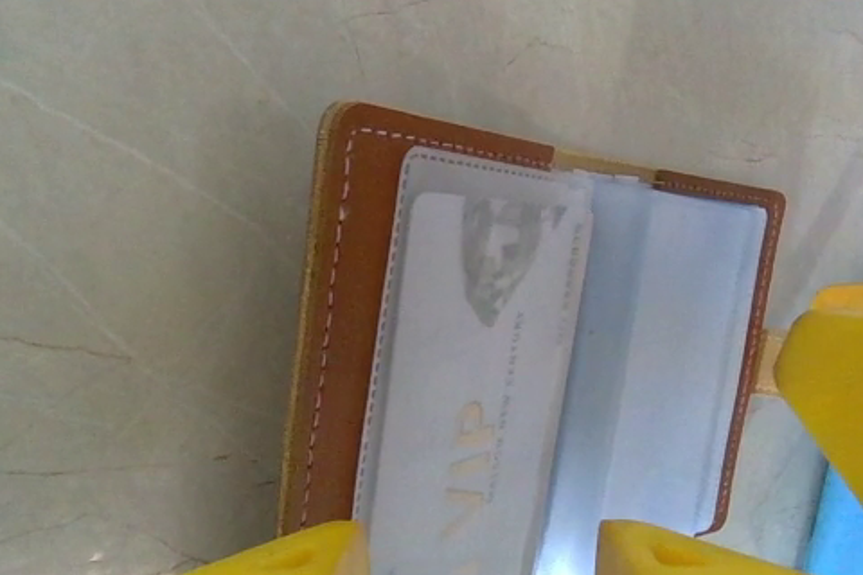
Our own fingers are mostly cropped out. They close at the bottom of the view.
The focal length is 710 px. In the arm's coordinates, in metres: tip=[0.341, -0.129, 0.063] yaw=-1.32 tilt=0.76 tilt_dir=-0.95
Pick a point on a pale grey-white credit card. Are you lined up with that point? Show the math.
Pale grey-white credit card: at (468, 398)
Going straight down, the gripper lands at: (370, 489)
Error right in the picture ≈ 0.023 m
Error up in the picture ≈ 0.009 m
Picture right, in the arm's axes = (cos(yaw), sin(yaw)) = (cos(-1.32), sin(-1.32)) = (0.248, -0.969)
Picture up, in the arm's axes = (-sin(yaw), cos(yaw)) = (0.969, 0.248)
Move = error right × picture right + error up × picture up = 0.023 × (0.248, -0.969) + 0.009 × (0.969, 0.248) = (0.014, -0.020) m
New position = tip + move = (0.341, -0.129) + (0.014, -0.020) = (0.355, -0.149) m
Length of the move = √(0.014² + (-0.020)²) = 0.024 m
Lined up (within 0.02 m)? 0.024 ≥ 0.02, so no
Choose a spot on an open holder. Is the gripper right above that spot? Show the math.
Open holder: at (342, 326)
Going straight down, the gripper lands at: (370, 489)
Error right in the picture ≈ -0.004 m
Error up in the picture ≈ 0.027 m
Picture right, in the arm's axes = (cos(yaw), sin(yaw)) = (cos(-1.32), sin(-1.32)) = (0.248, -0.969)
Picture up, in the arm's axes = (-sin(yaw), cos(yaw)) = (0.969, 0.248)
Move = error right × picture right + error up × picture up = -0.004 × (0.248, -0.969) + 0.027 × (0.969, 0.248) = (0.025, 0.011) m
New position = tip + move = (0.341, -0.129) + (0.025, 0.011) = (0.366, -0.118) m
Length of the move = √(0.025² + 0.011²) = 0.027 m
Lined up (within 0.02 m)? 0.027 ≥ 0.02, so no
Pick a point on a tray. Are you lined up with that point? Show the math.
Tray: at (854, 568)
Going straight down, the gripper lands at: (370, 489)
Error right in the picture ≈ 0.205 m
Error up in the picture ≈ -0.102 m
Picture right, in the arm's axes = (cos(yaw), sin(yaw)) = (cos(-1.32), sin(-1.32)) = (0.248, -0.969)
Picture up, in the arm's axes = (-sin(yaw), cos(yaw)) = (0.969, 0.248)
Move = error right × picture right + error up × picture up = 0.205 × (0.248, -0.969) + (-0.102) × (0.969, 0.248) = (-0.048, -0.224) m
New position = tip + move = (0.341, -0.129) + (-0.048, -0.224) = (0.293, -0.353) m
Length of the move = √((-0.048)² + (-0.224)²) = 0.229 m
Lined up (within 0.02 m)? 0.229 ≥ 0.02, so no
